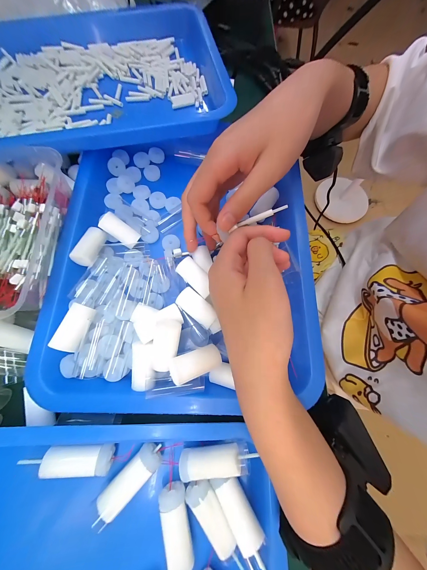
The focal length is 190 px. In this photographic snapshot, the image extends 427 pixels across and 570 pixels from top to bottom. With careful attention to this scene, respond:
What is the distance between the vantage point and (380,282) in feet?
0.856

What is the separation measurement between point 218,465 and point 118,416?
0.089m

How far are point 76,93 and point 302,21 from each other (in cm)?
155.9

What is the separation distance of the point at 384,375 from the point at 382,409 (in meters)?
0.042

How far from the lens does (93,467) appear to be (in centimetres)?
15.2

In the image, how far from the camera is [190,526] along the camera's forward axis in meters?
0.163

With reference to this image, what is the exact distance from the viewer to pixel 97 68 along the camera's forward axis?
0.270m

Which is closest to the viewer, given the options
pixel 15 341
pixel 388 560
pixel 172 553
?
pixel 388 560

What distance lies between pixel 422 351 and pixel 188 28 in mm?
532

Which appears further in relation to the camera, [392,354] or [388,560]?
[392,354]

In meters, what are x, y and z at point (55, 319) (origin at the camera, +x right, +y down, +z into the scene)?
(-0.153, 0.033, 0.189)

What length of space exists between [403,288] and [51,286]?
16.30 inches

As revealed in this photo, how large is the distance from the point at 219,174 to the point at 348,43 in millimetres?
2655

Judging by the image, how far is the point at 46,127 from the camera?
23.3 cm

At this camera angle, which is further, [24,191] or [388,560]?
[24,191]

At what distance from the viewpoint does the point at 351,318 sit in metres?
0.317

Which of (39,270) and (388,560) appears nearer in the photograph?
(388,560)

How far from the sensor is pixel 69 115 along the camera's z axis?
241mm

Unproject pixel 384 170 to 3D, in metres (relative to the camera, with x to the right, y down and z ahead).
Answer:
(0.227, -0.152, 0.258)

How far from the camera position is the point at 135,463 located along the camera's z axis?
0.162 meters

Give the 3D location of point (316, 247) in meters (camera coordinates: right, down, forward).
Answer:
(0.216, -0.078, 0.406)

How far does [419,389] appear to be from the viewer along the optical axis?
0.699ft

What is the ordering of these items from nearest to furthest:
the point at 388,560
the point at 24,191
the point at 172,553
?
the point at 388,560, the point at 172,553, the point at 24,191
